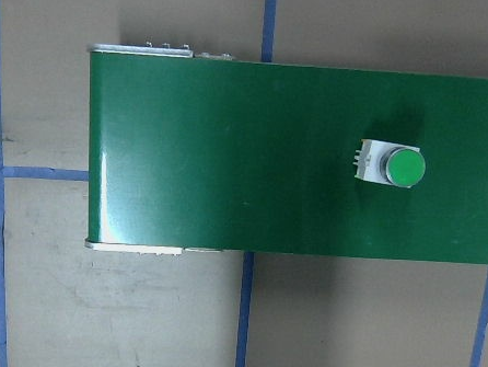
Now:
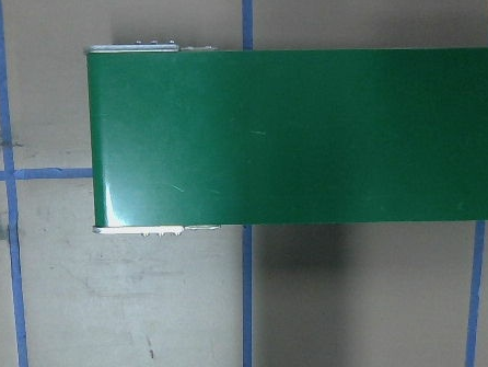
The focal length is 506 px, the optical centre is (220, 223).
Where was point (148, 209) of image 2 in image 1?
[145, 227]
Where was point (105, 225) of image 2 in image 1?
[99, 240]
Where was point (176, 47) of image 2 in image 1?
[190, 53]
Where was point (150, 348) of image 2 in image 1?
[137, 364]
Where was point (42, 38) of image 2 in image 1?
[41, 25]
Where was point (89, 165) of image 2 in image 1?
[84, 168]
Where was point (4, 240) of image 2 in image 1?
out of view
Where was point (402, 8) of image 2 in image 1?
[436, 24]
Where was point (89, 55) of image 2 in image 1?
[92, 53]
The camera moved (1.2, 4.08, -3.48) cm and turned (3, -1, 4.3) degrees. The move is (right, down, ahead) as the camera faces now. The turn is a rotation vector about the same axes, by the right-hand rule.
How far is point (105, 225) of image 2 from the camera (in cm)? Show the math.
Same point in image 1: (99, 240)
Lens distortion: small
Corrected for the turn = (99, 240) rotated by (-3, 1, -4.3) degrees = (110, 275)
Disparity in y = 275 − 225 = 50 px
Pixels from centre = 275 − 223 = 52 px
Depth = (focal length × move down − pixels from centre × move ahead) ÷ disparity = (506 × 4.08 − 52 × (-3.48)) ÷ 50 = (2064.48 − (-180.96)) ÷ 50 = 2245.44 ÷ 50 = 44.9 cm
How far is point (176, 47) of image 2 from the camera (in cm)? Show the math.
Same point in image 1: (190, 53)
Lens distortion: small
Corrected for the turn = (190, 53) rotated by (-3, 1, -4.3) degrees = (188, 84)
Disparity in y = 84 − 47 = 37 px
Pixels from centre = 84 − 223 = -139 px
Depth = (focal length × move down − pixels from centre × move ahead) ÷ disparity = (506 × 4.08 − (-139) × (-3.48)) ÷ 37 = (2064.48 − 483.72) ÷ 37 = 1580.76 ÷ 37 = 42.7 cm
